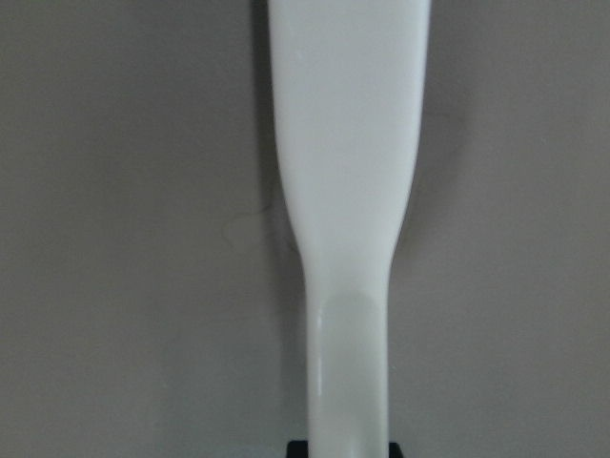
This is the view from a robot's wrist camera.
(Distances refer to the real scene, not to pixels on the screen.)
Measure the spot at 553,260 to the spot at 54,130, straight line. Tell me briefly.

Just about 21.6 cm.

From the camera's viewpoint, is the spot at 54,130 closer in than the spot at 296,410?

Yes.

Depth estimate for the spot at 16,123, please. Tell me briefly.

Looks like 16.7 cm.

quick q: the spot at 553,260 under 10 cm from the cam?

No.

